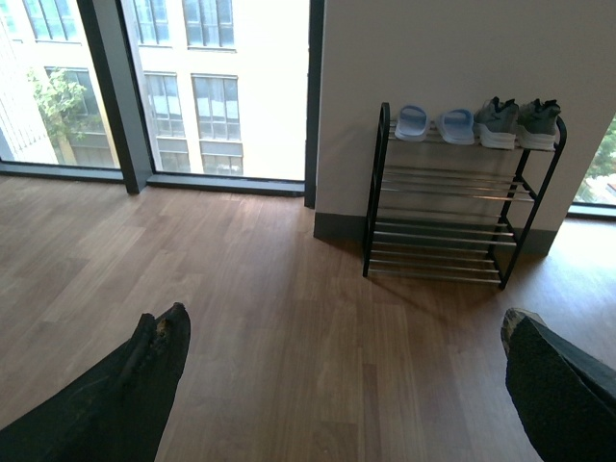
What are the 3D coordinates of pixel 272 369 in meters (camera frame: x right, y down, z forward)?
(-0.089, 0.336, 0.969)

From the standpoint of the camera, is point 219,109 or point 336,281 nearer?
point 336,281

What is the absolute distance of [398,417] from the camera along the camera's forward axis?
2.814ft

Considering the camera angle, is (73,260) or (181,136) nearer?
(73,260)

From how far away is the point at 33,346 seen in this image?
3.333 feet

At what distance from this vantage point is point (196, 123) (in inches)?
65.22

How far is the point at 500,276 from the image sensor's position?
4.060 ft

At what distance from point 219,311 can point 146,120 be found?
101.1 cm

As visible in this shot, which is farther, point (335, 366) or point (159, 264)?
point (159, 264)

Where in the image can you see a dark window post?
(114, 97)

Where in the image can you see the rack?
[452,208]

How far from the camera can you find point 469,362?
963mm

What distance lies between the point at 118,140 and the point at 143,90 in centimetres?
23.4

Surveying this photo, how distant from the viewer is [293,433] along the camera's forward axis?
0.833m

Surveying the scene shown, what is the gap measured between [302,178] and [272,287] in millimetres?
691

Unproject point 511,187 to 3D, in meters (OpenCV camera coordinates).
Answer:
(0.659, -0.158, 1.238)

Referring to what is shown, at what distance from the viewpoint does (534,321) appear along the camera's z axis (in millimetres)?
91

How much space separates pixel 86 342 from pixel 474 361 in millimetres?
1022

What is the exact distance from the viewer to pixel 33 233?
1.435 metres
